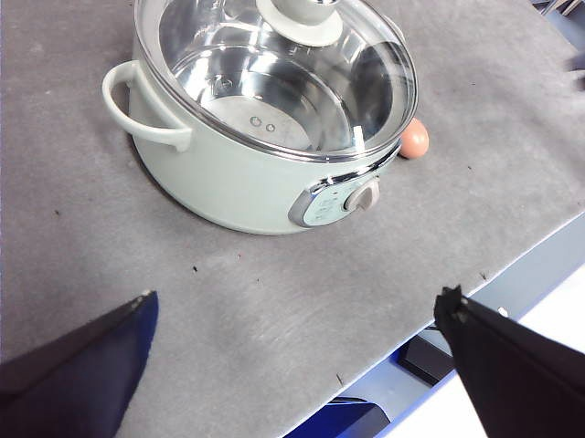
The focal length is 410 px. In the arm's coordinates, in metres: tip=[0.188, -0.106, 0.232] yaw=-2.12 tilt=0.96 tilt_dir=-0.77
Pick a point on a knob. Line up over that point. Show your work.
Knob: pixel (364, 196)
Spot straight below the gripper: (212, 409)
Error right in the image: about 0.101 m
Error up in the image: about 0.159 m
Image right, in the arm's axes = (cos(yaw), sin(yaw)) = (cos(-2.12), sin(-2.12)) = (-0.522, -0.853)
Image up, in the arm's axes = (-sin(yaw), cos(yaw)) = (0.853, -0.522)
Move = error right * image right + error up * image up = 0.101 * (-0.522, -0.853) + 0.159 * (0.853, -0.522) = (0.083, -0.169) m
Goal = tip + move = (0.188, -0.106) + (0.083, -0.169) = (0.271, -0.275) m
Length of the move = sqrt(0.083^2 + (-0.169)^2) = 0.188 m
Lined up already (within 0.02 m)? 0.188 >= 0.02, so no
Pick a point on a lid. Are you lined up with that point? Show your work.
Lid: pixel (303, 82)
Spot straight below the gripper: (212, 409)
Error right in the image: about 0.060 m
Error up in the image: about 0.333 m
Image right, in the arm's axes = (cos(yaw), sin(yaw)) = (cos(-2.12), sin(-2.12)) = (-0.522, -0.853)
Image up, in the arm's axes = (-sin(yaw), cos(yaw)) = (0.853, -0.522)
Move = error right * image right + error up * image up = 0.060 * (-0.522, -0.853) + 0.333 * (0.853, -0.522) = (0.253, -0.225) m
Goal = tip + move = (0.188, -0.106) + (0.253, -0.225) = (0.441, -0.331) m
Length of the move = sqrt(0.253^2 + (-0.225)^2) = 0.339 m
Lined up (within 0.02 m)? 0.339 >= 0.02, so no
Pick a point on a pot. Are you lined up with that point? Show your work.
Pot: pixel (272, 107)
Spot straight below the gripper: (212, 409)
Error right in the image: about 0.031 m
Error up in the image: about 0.315 m
Image right, in the arm's axes = (cos(yaw), sin(yaw)) = (cos(-2.12), sin(-2.12)) = (-0.522, -0.853)
Image up, in the arm's axes = (-sin(yaw), cos(yaw)) = (0.853, -0.522)
Move = error right * image right + error up * image up = 0.031 * (-0.522, -0.853) + 0.315 * (0.853, -0.522) = (0.253, -0.191) m
Goal = tip + move = (0.188, -0.106) + (0.253, -0.191) = (0.441, -0.297) m
Length of the move = sqrt(0.253^2 + (-0.191)^2) = 0.317 m
Lined up (within 0.02 m)? 0.317 >= 0.02, so no
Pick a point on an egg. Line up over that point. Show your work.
Egg: pixel (415, 136)
Spot straight below the gripper: (212, 409)
Error right in the image: about 0.212 m
Error up in the image: about 0.315 m
Image right, in the arm's axes = (cos(yaw), sin(yaw)) = (cos(-2.12), sin(-2.12)) = (-0.522, -0.853)
Image up, in the arm's axes = (-sin(yaw), cos(yaw)) = (0.853, -0.522)
Move = error right * image right + error up * image up = 0.212 * (-0.522, -0.853) + 0.315 * (0.853, -0.522) = (0.158, -0.345) m
Goal = tip + move = (0.188, -0.106) + (0.158, -0.345) = (0.346, -0.451) m
Length of the move = sqrt(0.158^2 + (-0.345)^2) = 0.379 m
Lined up already (within 0.02 m)? 0.379 >= 0.02, so no
